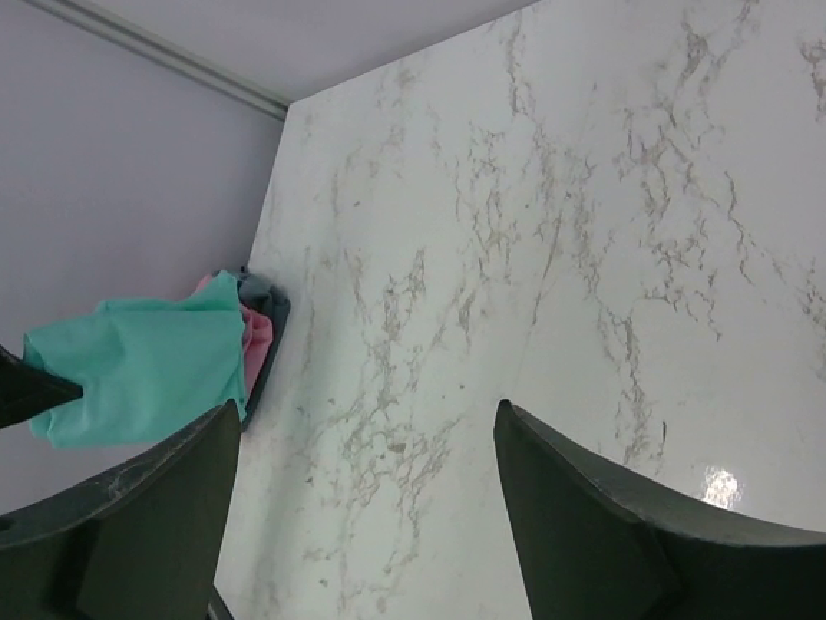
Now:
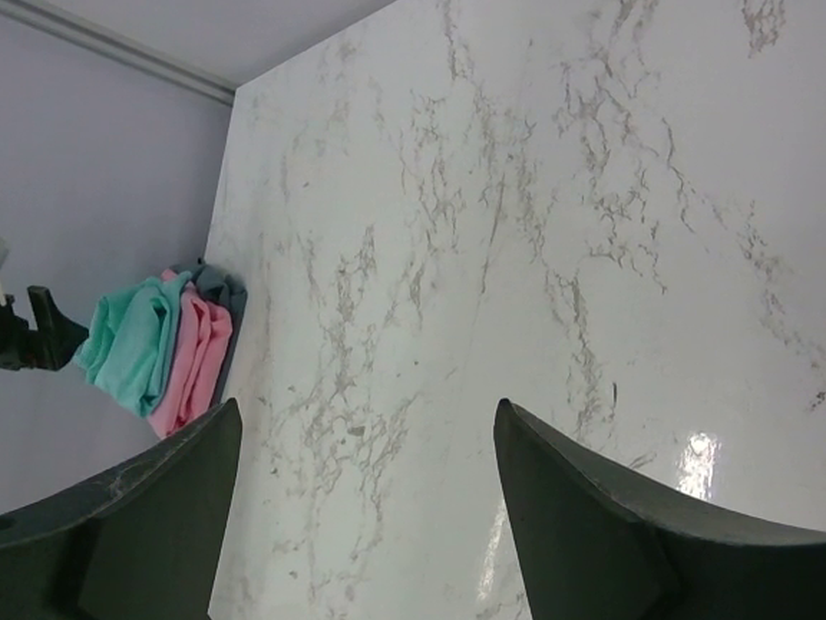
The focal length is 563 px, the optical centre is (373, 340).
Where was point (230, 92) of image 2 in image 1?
[283, 107]
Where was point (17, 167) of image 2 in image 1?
[78, 169]
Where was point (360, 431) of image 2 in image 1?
[401, 448]
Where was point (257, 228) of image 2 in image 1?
[304, 242]
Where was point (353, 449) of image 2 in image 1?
[392, 465]
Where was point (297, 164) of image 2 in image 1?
[349, 183]
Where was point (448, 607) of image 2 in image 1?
out of view
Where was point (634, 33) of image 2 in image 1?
[700, 87]
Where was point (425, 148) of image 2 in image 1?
[481, 179]
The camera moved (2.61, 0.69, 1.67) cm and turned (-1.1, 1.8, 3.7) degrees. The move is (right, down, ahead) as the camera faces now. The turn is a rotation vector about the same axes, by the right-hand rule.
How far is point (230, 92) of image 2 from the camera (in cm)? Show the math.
Match in image 1: (283, 107)
Lens distortion: small
Without the rotation = (283, 107) rotated by (1.1, -1.8, -3.7) degrees = (249, 100)
Parallax in x = 249 − 230 = 19 px
Pixels from centre = 249 − 373 = -124 px
Depth = (focal length × move right − pixels from centre × move ahead) / parallax = (563 × 2.61 − (-124) × 1.67) / 19 = (1469.43 − (-207.08)) / 19 = 1676.51 / 19 = 88.2 cm
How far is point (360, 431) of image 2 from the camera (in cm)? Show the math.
Match in image 1: (401, 448)
Lens distortion: small
Without the rotation = (401, 448) rotated by (1.1, -1.8, -3.7) degrees = (390, 435)
Parallax in x = 390 − 360 = 30 px
Pixels from centre = 390 − 373 = 17 px
Depth = (focal length × move right − pixels from centre × move ahead) / parallax = (563 × 2.61 − 17 × 1.67) / 30 = (1469.43 − 28.39) / 30 = 1441.04 / 30 = 48.0 cm
